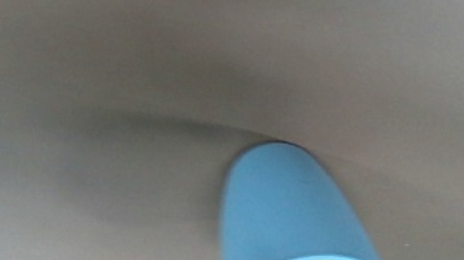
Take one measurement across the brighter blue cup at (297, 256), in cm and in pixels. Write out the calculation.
Real size ≈ 6.9 cm
Opposite edges: (221, 256), (377, 256)
Size in pixels = 377 - 221 = 156 px
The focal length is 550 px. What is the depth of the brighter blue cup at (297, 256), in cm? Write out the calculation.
Depth = focal length · real size / size in pixels = 550 · 6.9 / 156 = 24.3 cm
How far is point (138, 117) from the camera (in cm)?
31.0
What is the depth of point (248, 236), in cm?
24.8
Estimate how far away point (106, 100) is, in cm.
30.4
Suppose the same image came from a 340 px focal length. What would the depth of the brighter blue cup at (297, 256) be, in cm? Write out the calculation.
Depth = focal length · real size / size in pixels = 340 · 6.9 / 156 = 15.0 cm
